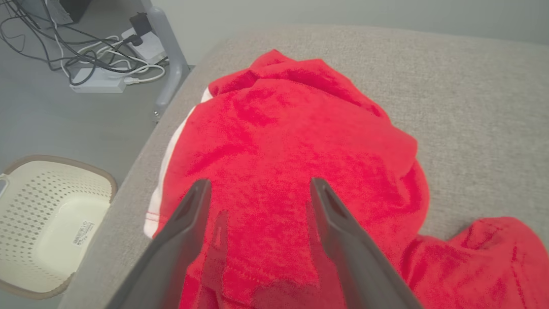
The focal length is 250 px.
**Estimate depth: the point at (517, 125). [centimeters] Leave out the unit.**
18.4

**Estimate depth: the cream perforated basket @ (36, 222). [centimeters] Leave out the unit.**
54.9

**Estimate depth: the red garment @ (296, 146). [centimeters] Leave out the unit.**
14.1

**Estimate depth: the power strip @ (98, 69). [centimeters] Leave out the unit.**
90.2

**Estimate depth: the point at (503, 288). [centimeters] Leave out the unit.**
11.4

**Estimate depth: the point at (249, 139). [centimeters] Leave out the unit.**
15.1

